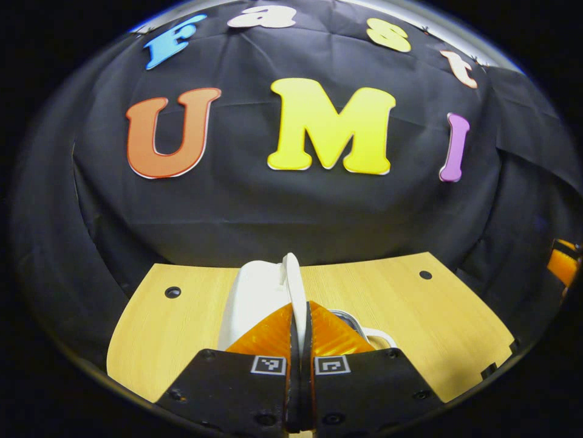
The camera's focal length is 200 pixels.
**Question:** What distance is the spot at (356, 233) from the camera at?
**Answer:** Somewhere near 22.1 inches.

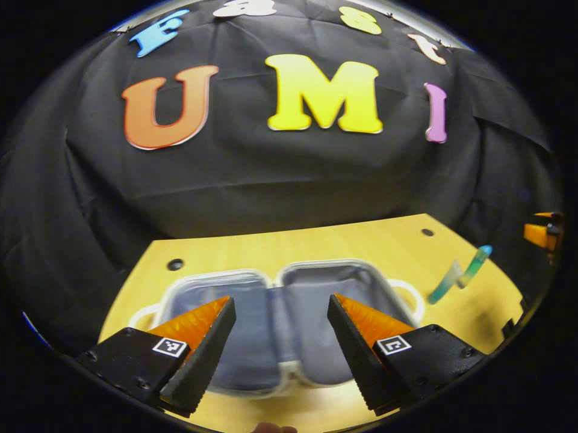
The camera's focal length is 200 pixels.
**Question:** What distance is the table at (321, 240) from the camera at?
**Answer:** Somewhere near 21.4 inches.

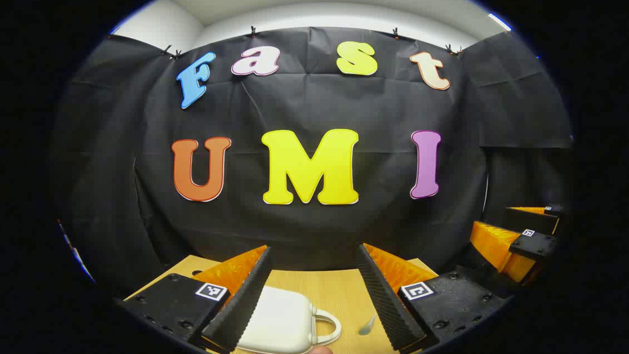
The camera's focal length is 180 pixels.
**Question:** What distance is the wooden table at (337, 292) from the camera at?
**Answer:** Somewhere near 18.2 inches.

